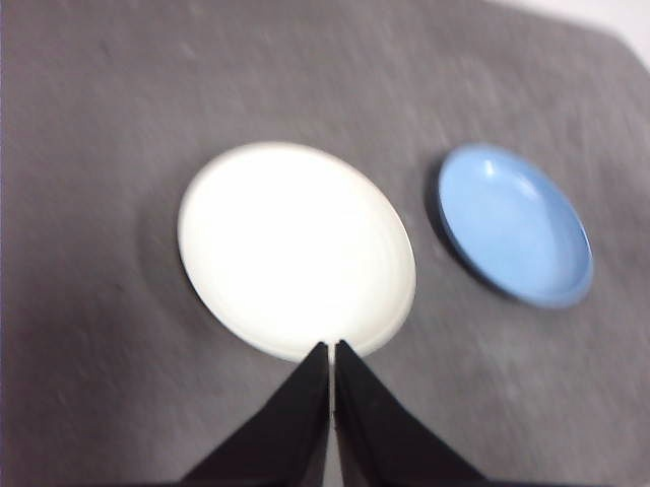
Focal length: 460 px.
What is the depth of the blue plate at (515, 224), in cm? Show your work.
Real size ≈ 20.6 cm
Opposite edges: (439, 168), (588, 287)
Size in pixels = √((588 - 439)² + (287 - 168)²) = 191 px
Depth = focal length · real size / size in pixels = 460 · 20.6 / 191 = 49.6 cm
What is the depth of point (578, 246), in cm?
53.7
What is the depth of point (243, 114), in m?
0.46
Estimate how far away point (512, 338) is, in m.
0.45
